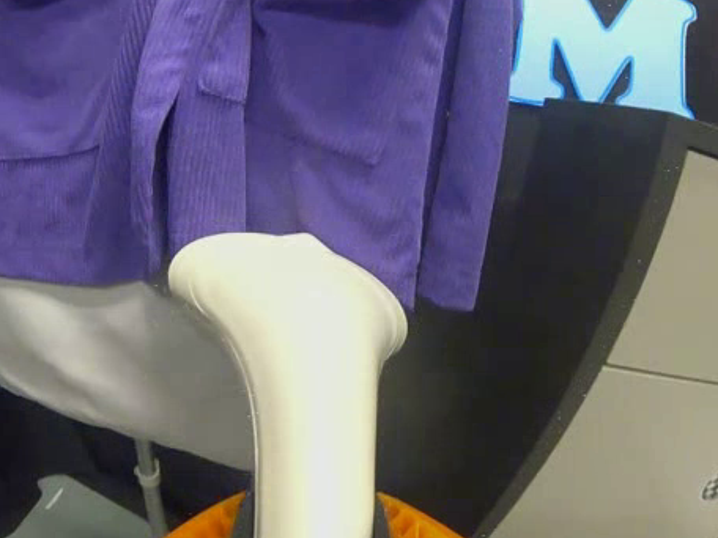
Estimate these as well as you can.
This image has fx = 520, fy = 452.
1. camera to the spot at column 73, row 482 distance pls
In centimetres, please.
108.0 centimeters
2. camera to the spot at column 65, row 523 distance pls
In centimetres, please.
97.0 centimeters
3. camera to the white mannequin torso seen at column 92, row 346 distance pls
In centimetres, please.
29.1 centimeters
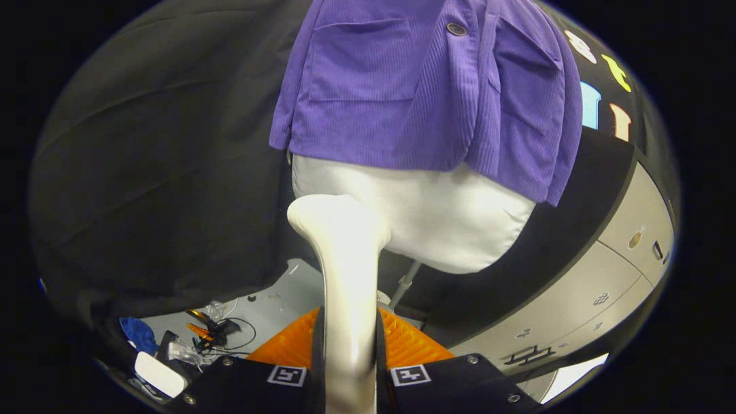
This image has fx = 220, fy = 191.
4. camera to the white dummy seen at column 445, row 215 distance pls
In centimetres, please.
22.9 centimeters
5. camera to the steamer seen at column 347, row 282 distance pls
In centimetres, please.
12.3 centimeters
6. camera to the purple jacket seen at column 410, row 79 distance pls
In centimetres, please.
18.7 centimeters
